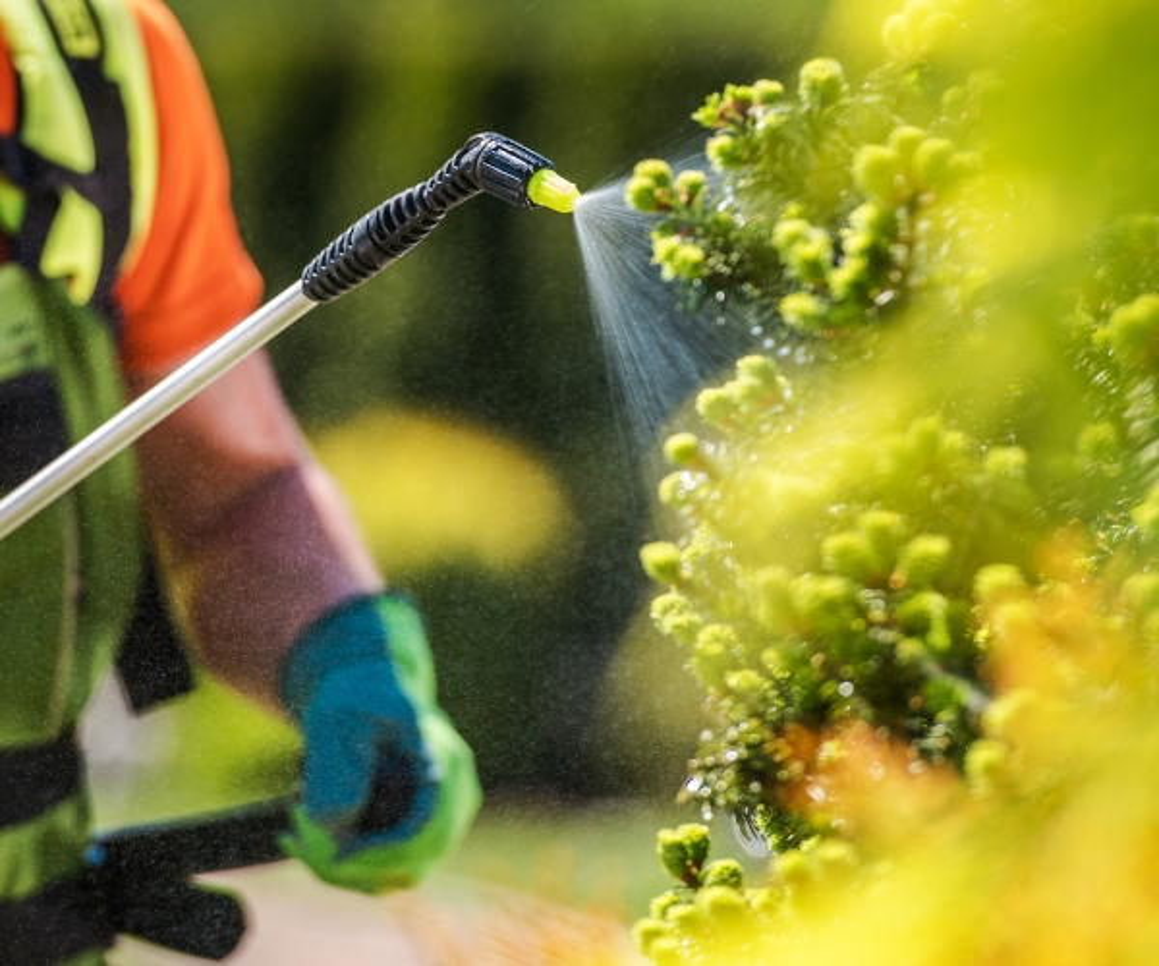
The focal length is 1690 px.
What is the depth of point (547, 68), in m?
0.922
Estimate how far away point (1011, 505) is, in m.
0.651
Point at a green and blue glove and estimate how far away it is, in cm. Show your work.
Pixel: (375, 748)
Edges: (360, 597), (391, 887)
Apparent size = sqrt((391 - 360)**2 + (887 - 597)**2) = 292 px
Actual size ~ 16.5 cm
Distance = focal length * actual size / apparent size = 1690 * 16.5 / 292 = 95.5 cm
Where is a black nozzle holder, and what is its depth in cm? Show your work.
Pixel: (422, 213)
Edges: (302, 288), (530, 149)
Apparent size = sqrt((530 - 302)**2 + (288 - 149)**2) = 267 px
Actual size ~ 10.8 cm
Distance = focal length * actual size / apparent size = 1690 * 10.8 / 267 = 68.4 cm
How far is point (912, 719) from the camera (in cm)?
68.7
